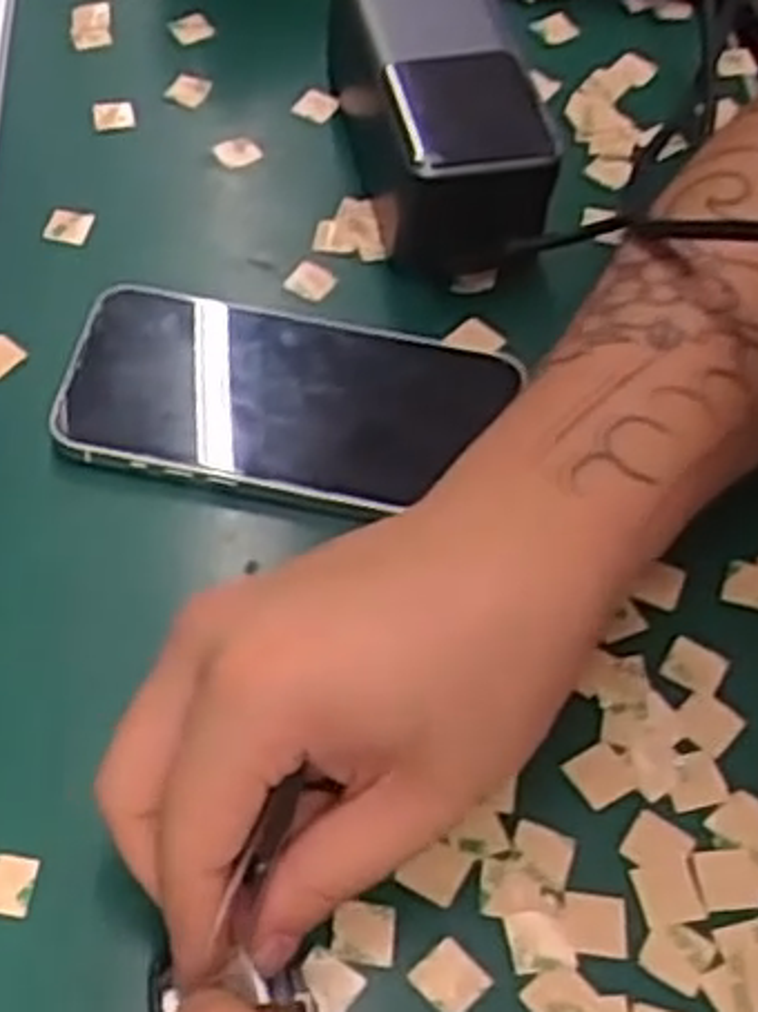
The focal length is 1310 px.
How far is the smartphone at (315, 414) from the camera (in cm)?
42.6
